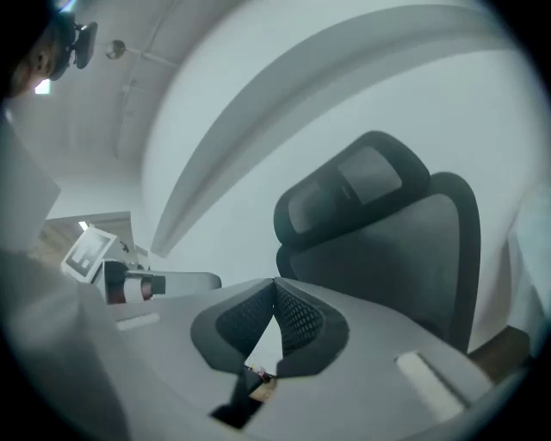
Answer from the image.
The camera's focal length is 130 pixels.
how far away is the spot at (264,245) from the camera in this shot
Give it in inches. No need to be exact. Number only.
21

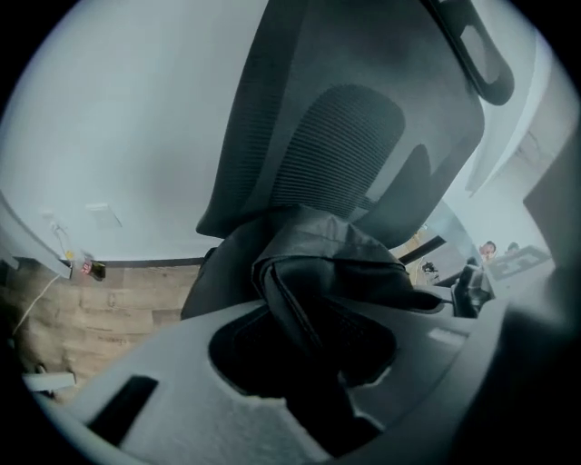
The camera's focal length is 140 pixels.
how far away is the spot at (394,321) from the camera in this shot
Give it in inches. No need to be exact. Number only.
2

